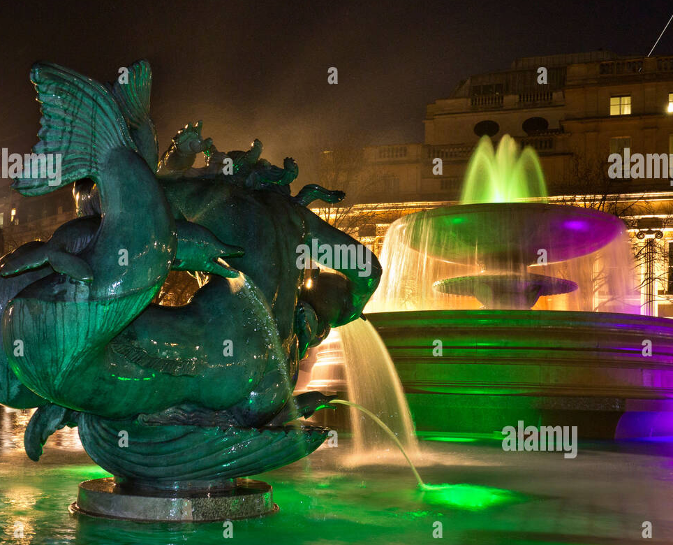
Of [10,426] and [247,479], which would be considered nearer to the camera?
[247,479]

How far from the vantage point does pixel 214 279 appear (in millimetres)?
4748

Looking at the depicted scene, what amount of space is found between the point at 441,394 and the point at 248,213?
6.81 m

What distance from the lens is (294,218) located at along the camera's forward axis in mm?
5139

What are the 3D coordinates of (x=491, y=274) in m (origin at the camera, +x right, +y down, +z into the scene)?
(2.73, 0.03, 15.73)

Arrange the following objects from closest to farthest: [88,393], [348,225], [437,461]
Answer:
[88,393] → [437,461] → [348,225]

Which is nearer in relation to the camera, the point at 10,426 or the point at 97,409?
the point at 97,409

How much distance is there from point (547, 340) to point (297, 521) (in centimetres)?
705

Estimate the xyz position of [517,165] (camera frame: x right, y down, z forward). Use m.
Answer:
(8.82, -5.18, 43.74)

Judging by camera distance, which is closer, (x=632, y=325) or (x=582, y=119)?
(x=632, y=325)

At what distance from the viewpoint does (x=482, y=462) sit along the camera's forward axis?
26.2 ft

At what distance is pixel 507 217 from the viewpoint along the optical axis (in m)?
14.1

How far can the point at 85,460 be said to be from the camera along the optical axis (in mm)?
7681

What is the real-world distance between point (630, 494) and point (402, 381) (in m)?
5.79

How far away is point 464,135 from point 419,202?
8.60 metres

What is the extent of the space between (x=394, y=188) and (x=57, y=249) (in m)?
49.5

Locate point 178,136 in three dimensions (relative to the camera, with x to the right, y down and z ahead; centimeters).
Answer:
(-89, -76, 504)

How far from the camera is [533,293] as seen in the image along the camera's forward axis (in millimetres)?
15280

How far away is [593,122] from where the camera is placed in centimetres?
5236

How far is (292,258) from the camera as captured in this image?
5.05m

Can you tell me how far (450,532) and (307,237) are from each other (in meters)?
1.83

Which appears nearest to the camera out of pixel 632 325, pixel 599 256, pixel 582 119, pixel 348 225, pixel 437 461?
pixel 437 461

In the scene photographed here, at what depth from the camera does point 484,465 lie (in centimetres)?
769
